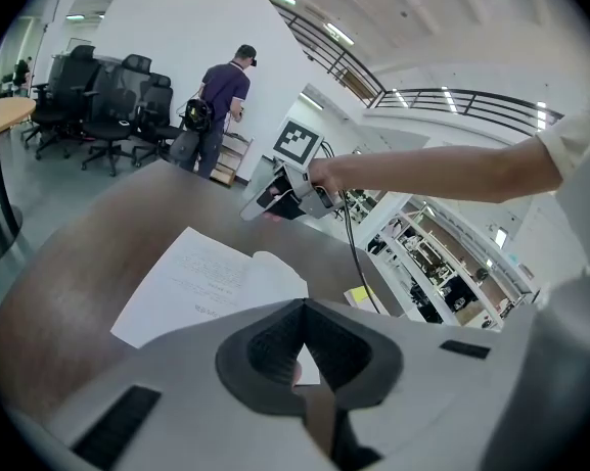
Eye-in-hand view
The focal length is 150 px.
How much distance lies between the spot at (240, 233) and the spot at (227, 140), point to point, in m? around 2.14m
Depth of the spot at (443, 209) from the viewer, in m? around 1.67m
Estimate the real-world distance between the spot at (391, 197) and the spot at (383, 115). Measure in m. around 2.30m
If I'm looking through this camera, how far away is the spot at (257, 124), in m? around 1.89m
Find the distance between the spot at (227, 140) and the camera. Measure in m. around 1.89m
what depth is the spot at (383, 115) at
Measure in m. around 2.64m
Which is nearer in depth, the spot at (391, 197) or the spot at (201, 152)? the spot at (201, 152)
